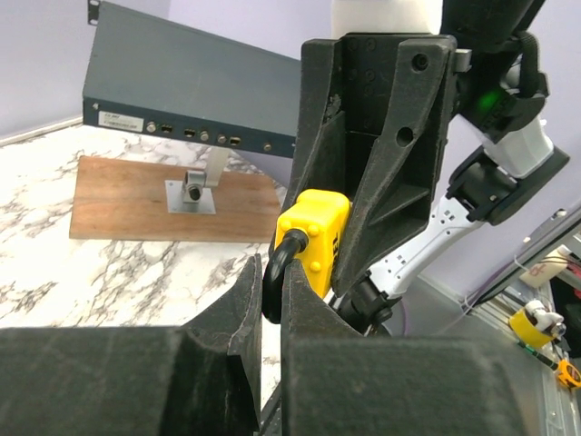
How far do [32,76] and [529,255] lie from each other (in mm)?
1097

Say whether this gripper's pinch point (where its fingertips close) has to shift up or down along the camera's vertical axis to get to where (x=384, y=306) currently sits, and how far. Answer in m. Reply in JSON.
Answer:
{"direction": "down", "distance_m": 0.127}

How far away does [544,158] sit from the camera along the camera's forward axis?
17.27 inches

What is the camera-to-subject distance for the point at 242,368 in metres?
0.073

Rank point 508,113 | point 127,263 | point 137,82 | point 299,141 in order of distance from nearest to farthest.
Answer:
point 299,141, point 508,113, point 137,82, point 127,263

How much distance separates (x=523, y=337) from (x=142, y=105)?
0.979 m

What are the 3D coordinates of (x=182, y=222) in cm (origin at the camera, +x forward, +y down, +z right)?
(72.7, 0.1, -22.5)

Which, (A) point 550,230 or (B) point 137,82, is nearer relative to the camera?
(B) point 137,82

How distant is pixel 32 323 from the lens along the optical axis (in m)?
0.507

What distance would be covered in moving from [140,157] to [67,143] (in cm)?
15.0

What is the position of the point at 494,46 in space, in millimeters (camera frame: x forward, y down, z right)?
(222, -111, 127)

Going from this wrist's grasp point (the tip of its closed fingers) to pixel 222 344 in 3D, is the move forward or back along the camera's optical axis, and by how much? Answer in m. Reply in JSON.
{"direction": "back", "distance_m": 0.085}

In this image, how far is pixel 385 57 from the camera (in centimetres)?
17.9

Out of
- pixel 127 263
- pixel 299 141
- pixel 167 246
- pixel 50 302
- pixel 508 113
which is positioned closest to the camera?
pixel 299 141

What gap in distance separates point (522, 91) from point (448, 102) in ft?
0.444

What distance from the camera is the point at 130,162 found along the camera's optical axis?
2.592 ft

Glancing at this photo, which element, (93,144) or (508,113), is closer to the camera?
(508,113)

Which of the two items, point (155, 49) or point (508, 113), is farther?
point (155, 49)

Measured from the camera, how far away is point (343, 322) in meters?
0.083

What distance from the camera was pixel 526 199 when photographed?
483mm

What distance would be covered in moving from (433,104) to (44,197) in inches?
28.34

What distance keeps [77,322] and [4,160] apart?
0.387m

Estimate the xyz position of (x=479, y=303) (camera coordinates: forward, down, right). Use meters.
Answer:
(0.874, 0.201, 0.463)

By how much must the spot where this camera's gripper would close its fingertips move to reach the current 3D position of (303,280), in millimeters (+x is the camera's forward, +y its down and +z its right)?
(-33, 0, 10)

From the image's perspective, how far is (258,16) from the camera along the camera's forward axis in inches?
31.95

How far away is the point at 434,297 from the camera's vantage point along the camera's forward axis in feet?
2.890

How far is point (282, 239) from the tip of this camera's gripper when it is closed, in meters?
0.013
